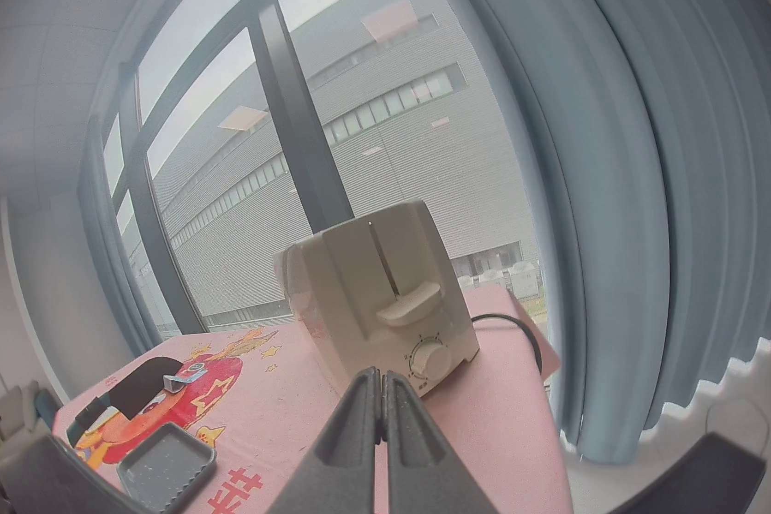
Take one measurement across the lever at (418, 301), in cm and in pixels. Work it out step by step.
True size ≈ 4.9 cm
Opposite edges: (382, 321), (441, 290)
Size in pixels = √((441 − 382)² + (321 − 290)²) = 67 px
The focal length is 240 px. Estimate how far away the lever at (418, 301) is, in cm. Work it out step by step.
Depth = focal length × true size / size in pixels = 240 × 4.9 / 67 = 17.6 cm
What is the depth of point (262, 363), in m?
0.348
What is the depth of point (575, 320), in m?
0.442
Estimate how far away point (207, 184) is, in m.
0.952
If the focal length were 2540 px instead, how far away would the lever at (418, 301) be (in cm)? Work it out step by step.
Depth = focal length × true size / size in pixels = 2540 × 4.9 / 67 = 185.8 cm
